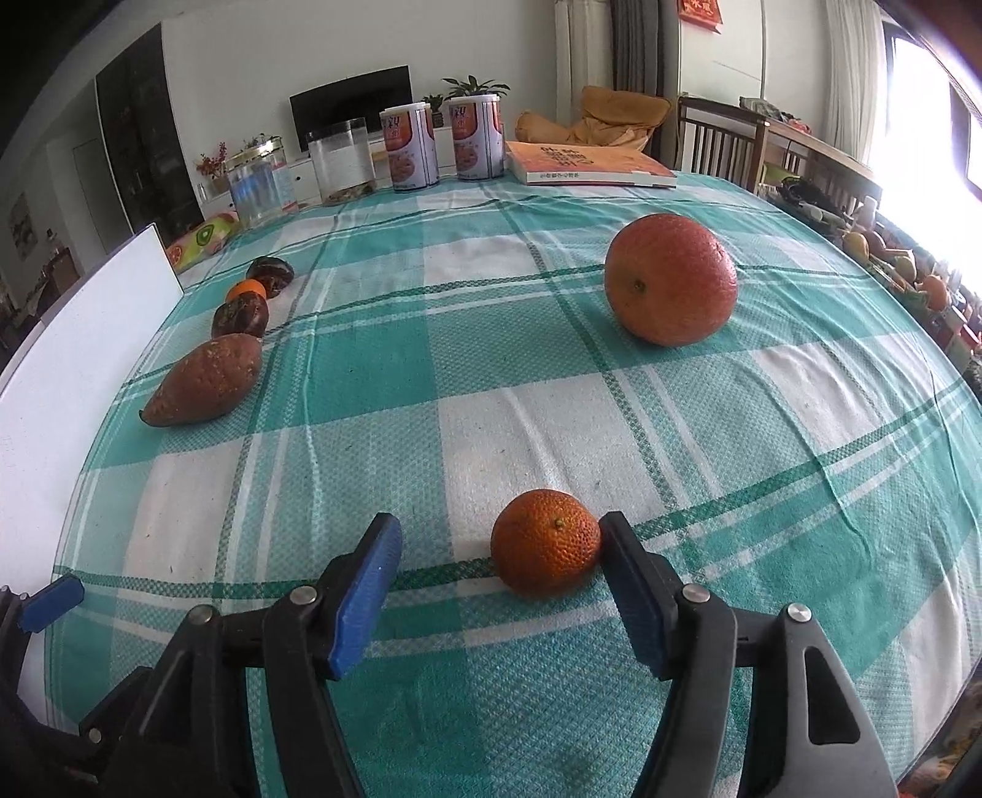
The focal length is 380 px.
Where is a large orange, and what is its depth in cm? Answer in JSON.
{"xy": [544, 538], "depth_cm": 9.6}
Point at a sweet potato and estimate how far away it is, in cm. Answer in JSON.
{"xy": [213, 378], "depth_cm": 15.1}
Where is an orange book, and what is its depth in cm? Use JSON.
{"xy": [537, 164], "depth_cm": 38.1}
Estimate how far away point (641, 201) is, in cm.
34.5
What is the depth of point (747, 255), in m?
0.26
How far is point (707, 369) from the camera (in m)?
0.17
